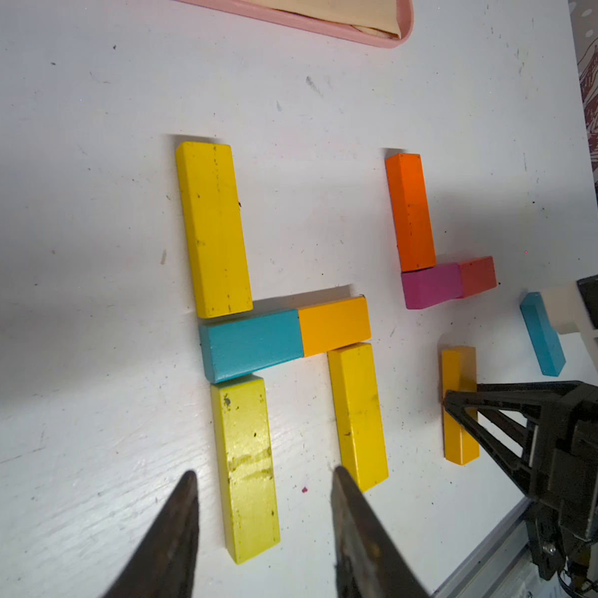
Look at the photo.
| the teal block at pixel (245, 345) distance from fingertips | 10 centimeters |
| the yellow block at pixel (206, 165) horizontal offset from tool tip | Left: 3 centimeters |
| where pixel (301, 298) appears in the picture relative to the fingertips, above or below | Above |
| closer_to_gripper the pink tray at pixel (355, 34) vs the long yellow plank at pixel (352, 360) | The long yellow plank |
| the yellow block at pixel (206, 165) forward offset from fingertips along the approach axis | 13 centimeters |
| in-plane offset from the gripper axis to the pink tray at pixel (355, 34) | Right: 7 centimeters, up: 14 centimeters |
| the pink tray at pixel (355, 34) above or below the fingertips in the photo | Above |
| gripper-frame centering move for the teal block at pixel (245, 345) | Left: 1 centimeter, down: 2 centimeters |
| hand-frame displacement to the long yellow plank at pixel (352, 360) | Right: 6 centimeters, down: 5 centimeters, forward: 12 centimeters |
